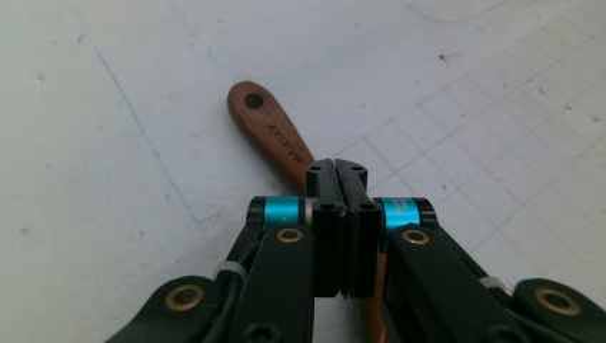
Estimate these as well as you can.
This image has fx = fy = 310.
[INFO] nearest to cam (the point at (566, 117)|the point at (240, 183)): The point at (240, 183).
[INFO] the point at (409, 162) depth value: 15.4 centimeters.
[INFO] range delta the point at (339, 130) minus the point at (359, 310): 3.9 centimeters.
